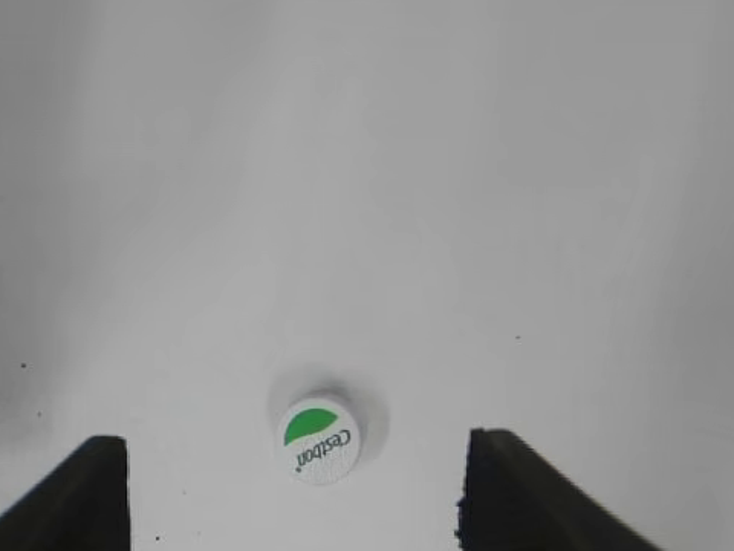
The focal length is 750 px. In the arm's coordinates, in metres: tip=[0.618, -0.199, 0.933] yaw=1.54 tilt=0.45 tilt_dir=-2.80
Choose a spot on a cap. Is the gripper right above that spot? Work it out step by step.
Cap: at (317, 436)
Spot straight below the gripper: (363, 394)
Gap right in the image ≈ -0.017 m
Gap up in the image ≈ -0.015 m
Image right, in the arm's axes = (cos(yaw), sin(yaw)) = (cos(1.54), sin(1.54)) = (0.031, 1.000)
Image up, in the arm's axes = (-sin(yaw), cos(yaw)) = (-1.000, 0.031)
Move = gap right * image right + gap up * image up = -0.017 * (0.031, 1.000) + (-0.015) * (-1.000, 0.031) = (0.014, -0.017) m
Target = tip + move = (0.618, -0.199) + (0.014, -0.017) = (0.632, -0.216) m
Length of the move = sqrt(0.014^2 + (-0.017)^2) = 0.022 m
Lined up (within 0.02 m)? 0.022 >= 0.02, so no
